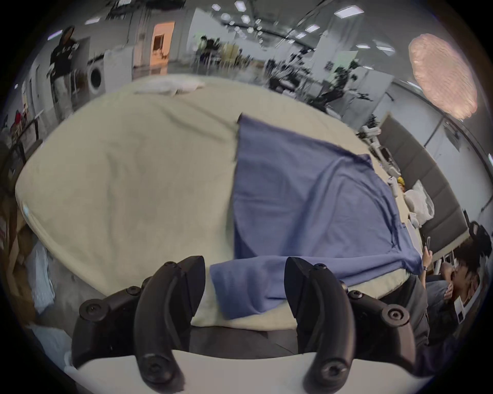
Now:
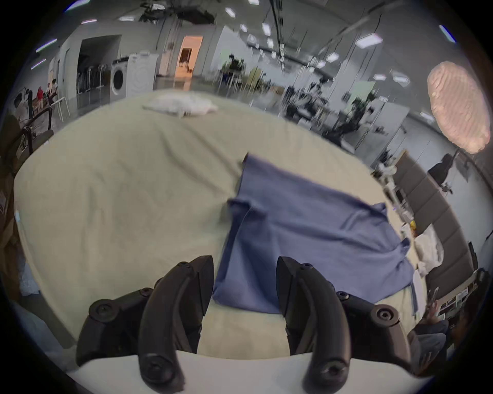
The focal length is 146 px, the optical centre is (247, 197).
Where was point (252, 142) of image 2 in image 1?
[243, 107]
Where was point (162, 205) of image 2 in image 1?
[180, 154]
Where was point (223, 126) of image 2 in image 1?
[214, 98]
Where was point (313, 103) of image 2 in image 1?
[296, 74]
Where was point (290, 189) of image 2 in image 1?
[280, 138]
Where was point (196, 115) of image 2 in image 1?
[187, 92]
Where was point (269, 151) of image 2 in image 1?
[258, 114]
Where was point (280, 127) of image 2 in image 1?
[266, 95]
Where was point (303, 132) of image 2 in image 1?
[288, 100]
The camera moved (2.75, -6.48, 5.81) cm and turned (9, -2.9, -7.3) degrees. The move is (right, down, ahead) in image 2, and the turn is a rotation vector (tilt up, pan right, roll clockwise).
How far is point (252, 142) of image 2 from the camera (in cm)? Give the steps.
In image 1: (243, 107)
Lens distortion: too large to triangulate
Estimated depth ≈ 42.3 cm
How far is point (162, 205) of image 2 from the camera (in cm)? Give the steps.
In image 1: (180, 154)
Lens distortion: too large to triangulate
Estimated depth ≈ 19.3 cm
